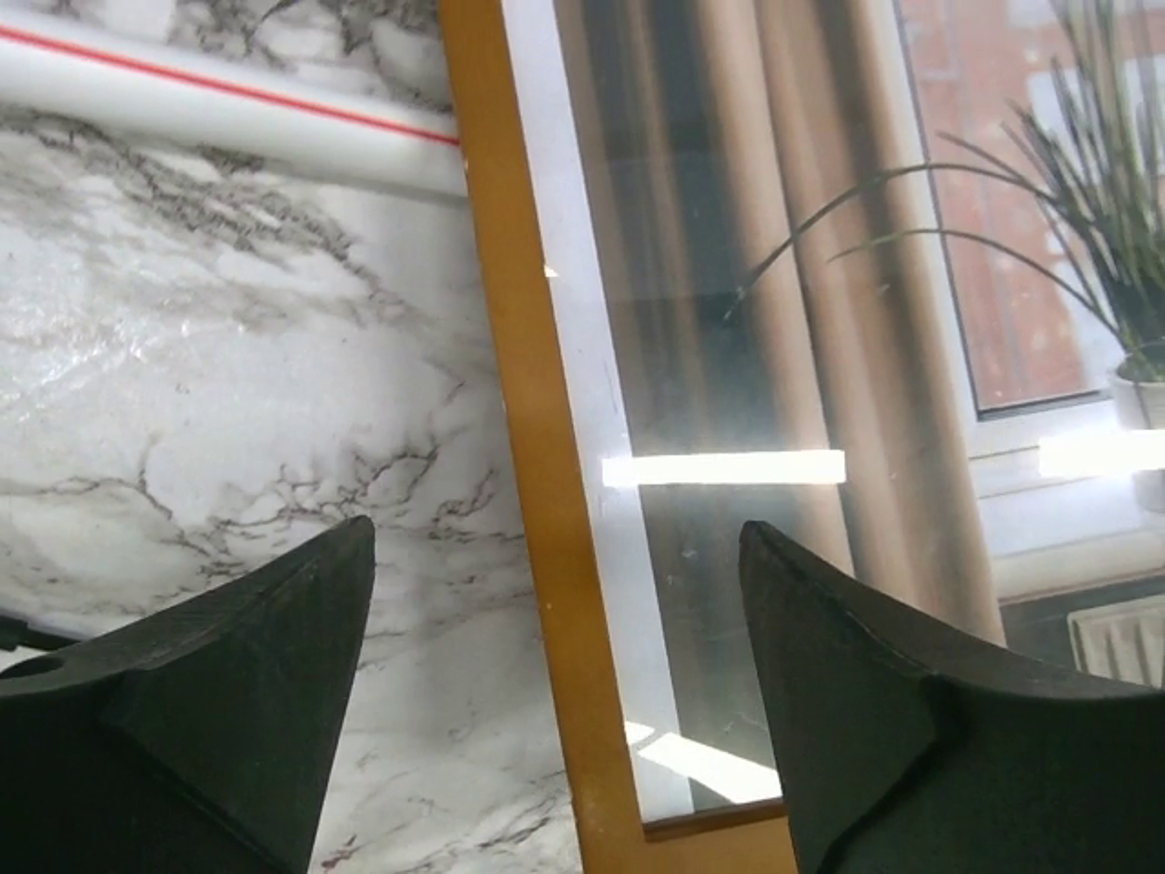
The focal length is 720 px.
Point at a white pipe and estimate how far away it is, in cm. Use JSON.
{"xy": [62, 68], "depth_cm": 18.9}
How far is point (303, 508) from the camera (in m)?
0.245
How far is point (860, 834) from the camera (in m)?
0.086
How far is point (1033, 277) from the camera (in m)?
0.225
